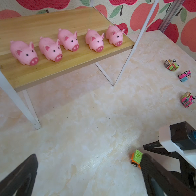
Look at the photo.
Question: What is the depth value of the green-and-orange toy truck at pixel (137, 155)?
Answer: It's about 28.4 cm away.

Question: does the point at (133, 28) sit further than 30 cm away from the lens
Answer: yes

Question: Estimate the distance between the camera and the point at (151, 174).
Answer: Its depth is about 8.4 cm.

Question: Judging by depth only, is the point at (178, 129) nearer to the viewer than the point at (132, 29)?
Answer: yes

